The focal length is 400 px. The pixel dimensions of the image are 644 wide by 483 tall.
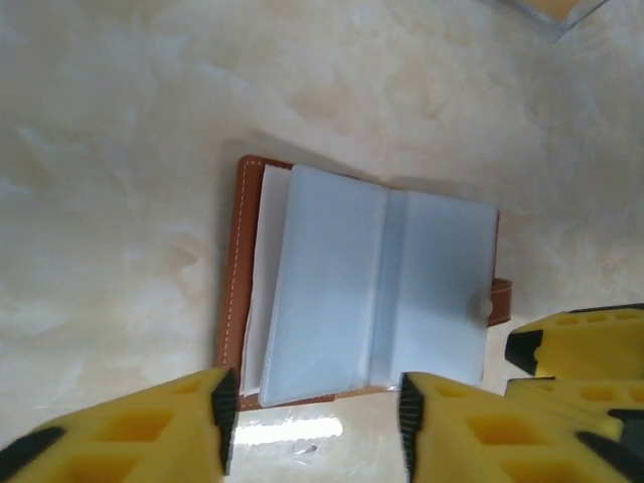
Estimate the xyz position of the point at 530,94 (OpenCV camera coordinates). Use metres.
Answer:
(0.134, -0.094, 0.244)

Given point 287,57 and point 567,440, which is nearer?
point 567,440

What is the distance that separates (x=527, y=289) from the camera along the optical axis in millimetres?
253

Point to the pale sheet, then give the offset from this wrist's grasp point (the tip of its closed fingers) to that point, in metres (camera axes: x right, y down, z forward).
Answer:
(264, 272), offset (-0.021, -0.023, 0.064)

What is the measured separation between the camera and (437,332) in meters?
0.20

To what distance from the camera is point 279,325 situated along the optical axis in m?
0.16

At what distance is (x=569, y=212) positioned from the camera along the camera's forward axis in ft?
0.88

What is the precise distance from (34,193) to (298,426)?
0.14m

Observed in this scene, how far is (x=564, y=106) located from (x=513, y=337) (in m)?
0.17

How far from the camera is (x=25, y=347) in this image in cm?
13.4

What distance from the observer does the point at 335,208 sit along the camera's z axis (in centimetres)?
17.0

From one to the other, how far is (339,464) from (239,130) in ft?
0.54

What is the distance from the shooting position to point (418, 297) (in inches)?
7.72

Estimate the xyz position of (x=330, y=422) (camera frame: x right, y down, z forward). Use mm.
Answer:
(7, 86, 190)

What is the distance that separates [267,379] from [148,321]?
0.168 ft

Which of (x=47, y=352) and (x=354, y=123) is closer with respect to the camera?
(x=47, y=352)

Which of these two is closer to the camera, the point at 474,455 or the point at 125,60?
the point at 474,455

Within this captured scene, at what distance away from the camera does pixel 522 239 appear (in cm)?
24.8
